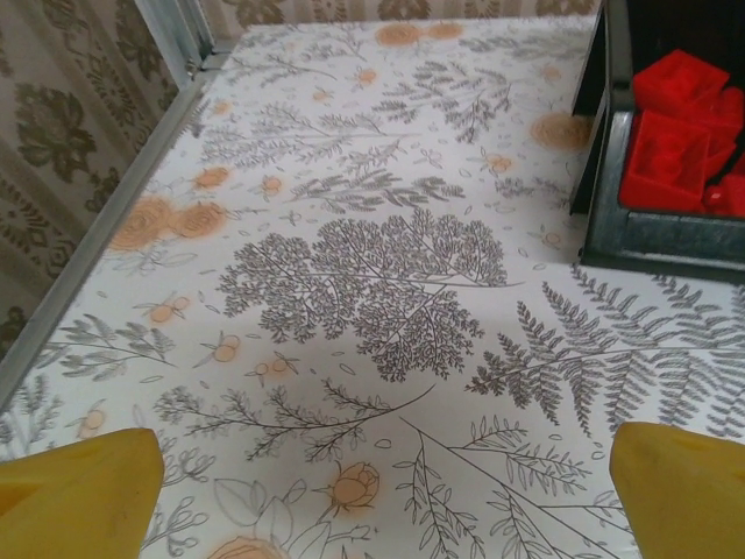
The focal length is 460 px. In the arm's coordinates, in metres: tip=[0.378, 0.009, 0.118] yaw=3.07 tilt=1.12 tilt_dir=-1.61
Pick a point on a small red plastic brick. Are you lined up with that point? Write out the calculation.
Small red plastic brick: at (681, 82)
Where the gripper would land if lowered straight down: (408, 532)
Gap right in the image ≈ 0.158 m
Gap up in the image ≈ 0.197 m
Image right, in the arm's axes = (cos(yaw), sin(yaw)) = (cos(3.07), sin(3.07)) = (-0.997, 0.072)
Image up, in the arm's axes = (-sin(yaw), cos(yaw)) = (-0.072, -0.997)
Move = gap right * image right + gap up * image up = 0.158 * (-0.997, 0.072) + 0.197 * (-0.072, -0.997) = (-0.172, -0.185) m
New position = tip + move = (0.378, 0.009) + (-0.172, -0.185) = (0.206, -0.176) m
Distance to move = sqrt((-0.172)^2 + (-0.185)^2) = 0.253 m
Lined up (within 0.02 m)? 0.253 >= 0.02, so no
